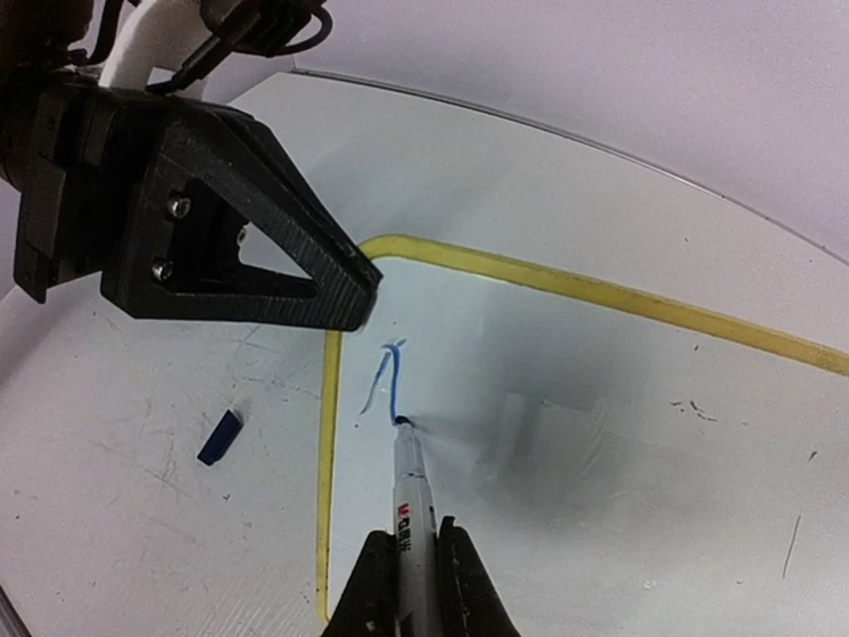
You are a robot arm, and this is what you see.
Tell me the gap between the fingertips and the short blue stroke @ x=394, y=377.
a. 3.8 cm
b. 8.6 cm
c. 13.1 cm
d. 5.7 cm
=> d.
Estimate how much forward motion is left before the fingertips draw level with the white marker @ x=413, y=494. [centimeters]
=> 1.6 cm
